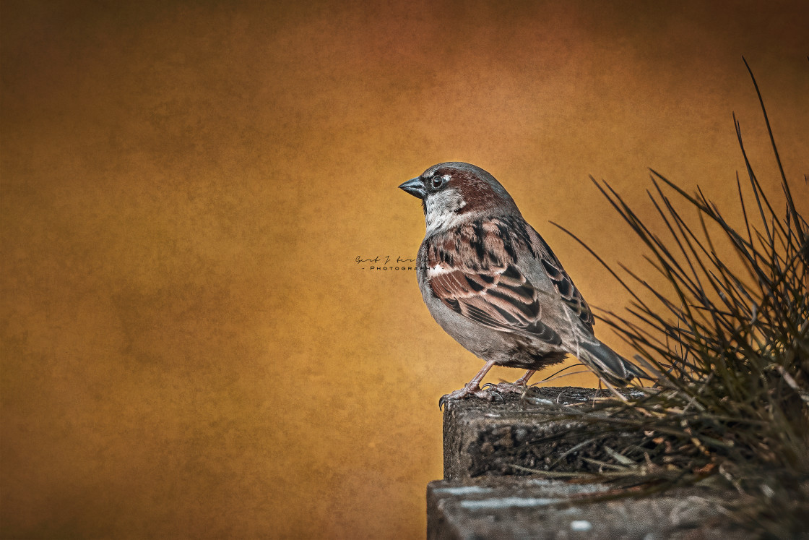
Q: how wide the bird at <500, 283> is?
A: 6.6 centimetres.
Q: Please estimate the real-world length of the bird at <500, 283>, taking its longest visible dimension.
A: 14.0 centimetres.
